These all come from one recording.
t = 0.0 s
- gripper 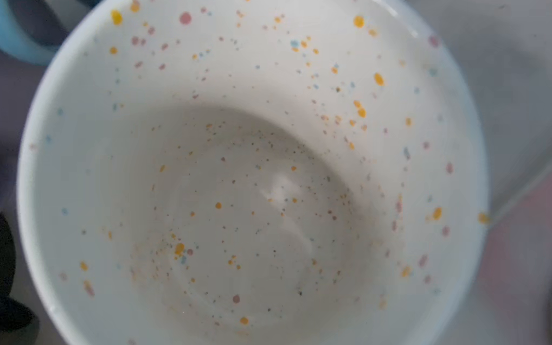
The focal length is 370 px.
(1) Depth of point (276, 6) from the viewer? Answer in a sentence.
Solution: The depth is 8.1cm.
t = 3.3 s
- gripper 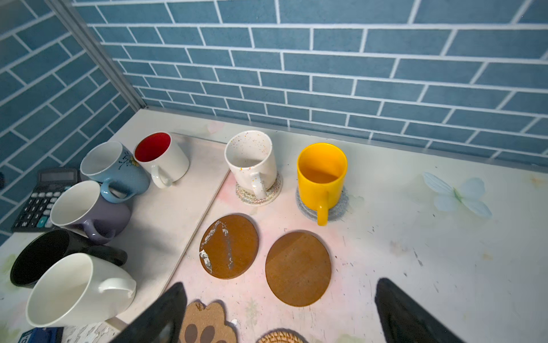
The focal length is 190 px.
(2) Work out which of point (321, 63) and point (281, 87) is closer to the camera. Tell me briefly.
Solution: Going with point (321, 63).
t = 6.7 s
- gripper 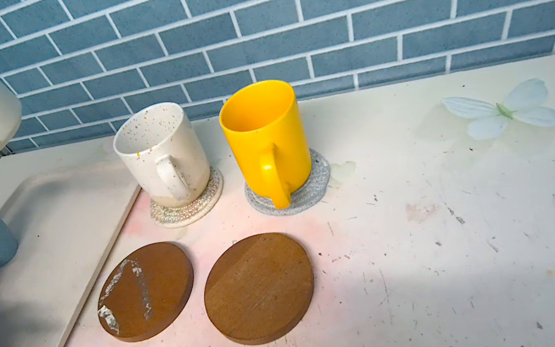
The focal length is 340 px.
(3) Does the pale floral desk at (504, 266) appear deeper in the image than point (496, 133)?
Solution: no
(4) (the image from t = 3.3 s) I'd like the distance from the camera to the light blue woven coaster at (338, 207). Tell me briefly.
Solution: About 37.6cm.
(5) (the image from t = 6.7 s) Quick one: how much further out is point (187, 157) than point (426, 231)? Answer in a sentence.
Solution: Depth difference is 6.8cm.
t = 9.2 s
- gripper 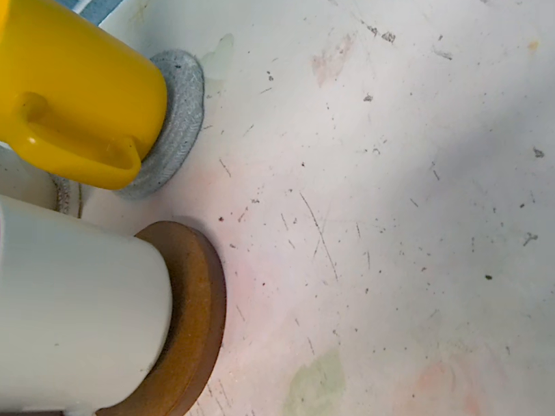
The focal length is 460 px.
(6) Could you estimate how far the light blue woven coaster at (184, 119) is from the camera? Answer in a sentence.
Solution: It's 32.1cm away.
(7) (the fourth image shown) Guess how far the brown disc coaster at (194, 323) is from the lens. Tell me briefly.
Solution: Depth: 25.2cm.
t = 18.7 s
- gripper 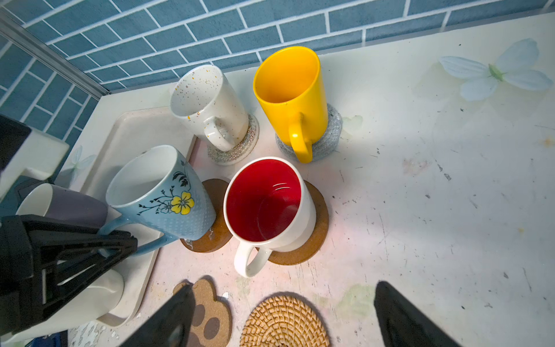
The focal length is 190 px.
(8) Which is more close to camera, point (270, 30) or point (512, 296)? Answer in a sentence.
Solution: Point (512, 296) sits closer.
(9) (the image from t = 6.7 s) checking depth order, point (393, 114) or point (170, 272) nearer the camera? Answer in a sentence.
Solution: Point (170, 272) is closest.
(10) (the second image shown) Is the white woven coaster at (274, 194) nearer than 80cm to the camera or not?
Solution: yes
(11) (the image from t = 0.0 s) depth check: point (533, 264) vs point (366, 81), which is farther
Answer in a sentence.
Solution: I think point (533, 264).
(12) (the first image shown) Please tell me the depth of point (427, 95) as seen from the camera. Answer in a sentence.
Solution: Point (427, 95) sits about 7.4cm away.
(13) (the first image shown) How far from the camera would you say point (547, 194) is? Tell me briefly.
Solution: 17.6cm.
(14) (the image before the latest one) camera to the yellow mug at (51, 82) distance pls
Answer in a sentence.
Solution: I'd say 27.4cm.
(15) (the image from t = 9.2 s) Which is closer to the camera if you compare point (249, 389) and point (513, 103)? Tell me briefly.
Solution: Point (513, 103), by the look of it.
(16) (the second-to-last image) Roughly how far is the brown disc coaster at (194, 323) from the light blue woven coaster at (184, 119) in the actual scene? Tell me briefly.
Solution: 13.1cm
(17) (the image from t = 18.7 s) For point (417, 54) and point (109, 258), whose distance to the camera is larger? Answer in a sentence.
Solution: I'd go with point (417, 54).
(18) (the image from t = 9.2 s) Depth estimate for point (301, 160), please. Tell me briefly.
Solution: Maybe 25.0cm.
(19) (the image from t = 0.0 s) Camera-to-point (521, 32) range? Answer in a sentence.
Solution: Its depth is about 19.5cm.
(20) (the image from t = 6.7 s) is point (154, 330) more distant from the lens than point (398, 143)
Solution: no
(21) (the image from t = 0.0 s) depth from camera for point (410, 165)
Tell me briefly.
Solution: 8.4cm, roughly.
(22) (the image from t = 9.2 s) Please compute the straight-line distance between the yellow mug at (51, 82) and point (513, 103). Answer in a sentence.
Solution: They're about 23.5cm apart.
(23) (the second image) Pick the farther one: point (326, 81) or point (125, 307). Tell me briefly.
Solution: Probably point (326, 81).
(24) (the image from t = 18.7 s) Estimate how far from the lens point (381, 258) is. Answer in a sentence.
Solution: I'd estimate 22.3cm.
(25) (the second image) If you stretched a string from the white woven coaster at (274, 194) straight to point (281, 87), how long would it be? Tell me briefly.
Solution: Around 24.2cm.
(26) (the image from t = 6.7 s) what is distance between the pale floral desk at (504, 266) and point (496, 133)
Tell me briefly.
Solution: About 16.0cm, straight-line.
